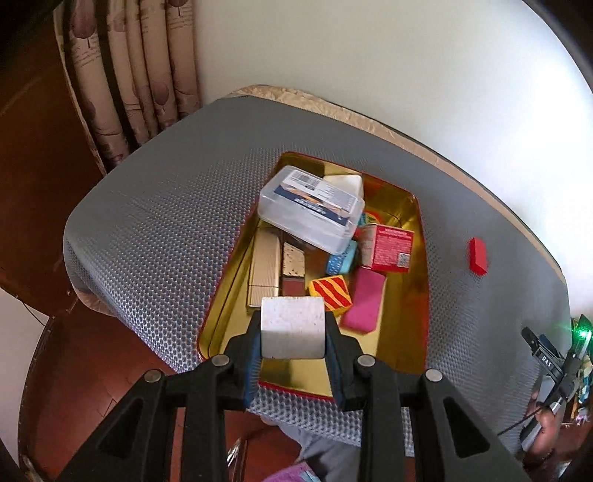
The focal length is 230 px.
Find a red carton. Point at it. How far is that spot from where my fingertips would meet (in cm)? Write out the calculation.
Where the fingertips would meet: at (291, 314), depth ≈ 13.1 cm
Red carton: at (387, 248), depth ≈ 20.5 cm
Forward = object depth - fingertip depth = 20.5 - 13.1 = 7.4 cm
Right of the fingertips ≈ 9.2 cm
Down from the fingertips ≈ -4.0 cm
Distance = √(forward² + right² + down²) = √(7.4² + 9.2² + (-4.0)²) = 12.5 cm
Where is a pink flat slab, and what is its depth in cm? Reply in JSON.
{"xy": [363, 302], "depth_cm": 21.2}
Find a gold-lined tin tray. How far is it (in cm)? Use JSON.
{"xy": [404, 330], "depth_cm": 19.7}
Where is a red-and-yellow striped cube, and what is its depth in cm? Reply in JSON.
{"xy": [331, 295], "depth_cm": 19.2}
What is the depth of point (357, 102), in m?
0.458
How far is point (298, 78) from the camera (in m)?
0.469
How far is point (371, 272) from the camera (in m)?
0.229
